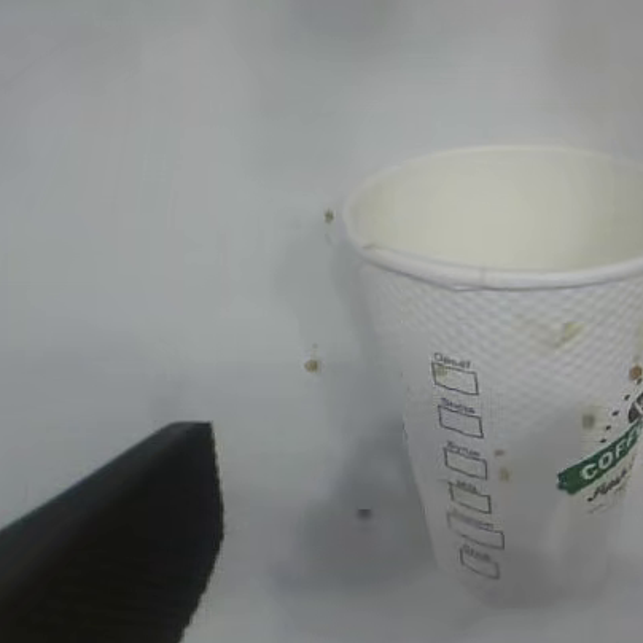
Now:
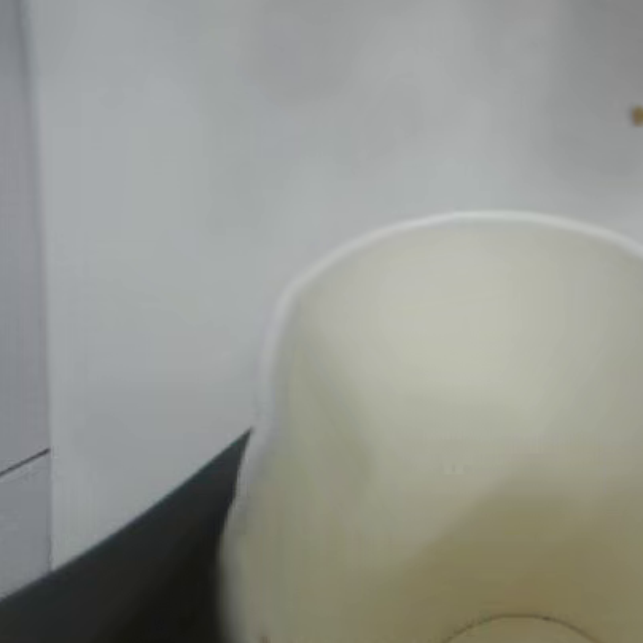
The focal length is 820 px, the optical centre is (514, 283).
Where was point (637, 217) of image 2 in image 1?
[397, 76]
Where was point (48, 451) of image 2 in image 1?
out of view
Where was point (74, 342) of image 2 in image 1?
out of view
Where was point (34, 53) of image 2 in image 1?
out of view
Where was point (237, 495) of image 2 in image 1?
on the gripper
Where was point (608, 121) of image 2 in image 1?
out of view
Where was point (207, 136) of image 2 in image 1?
out of view
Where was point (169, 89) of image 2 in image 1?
out of view
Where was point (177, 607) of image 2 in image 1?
on the gripper
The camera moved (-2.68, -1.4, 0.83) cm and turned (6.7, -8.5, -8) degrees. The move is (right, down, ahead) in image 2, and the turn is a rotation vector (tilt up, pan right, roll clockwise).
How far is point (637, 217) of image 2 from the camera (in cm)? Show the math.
Match in image 1: (397, 76)
Lens distortion: small
Without the rotation = (397, 76) rotated by (-6.7, 8.5, 8) degrees = (543, 171)
Disparity in x = 543 - 637 = -94 px
Pixels from centre = 543 - 514 = 29 px
Depth = (focal length × move right - pixels from centre × move ahead) / disparity = (820 × (-2.68) - 29 × 0.83) / (-94) = (-2197.6 - 24.07) / (-94) = -2221.67 / (-94) = 23.6 cm
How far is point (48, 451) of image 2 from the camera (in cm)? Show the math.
Match in image 1: out of view, so can't triangulate
Depth by eye ≈ 38.5 cm
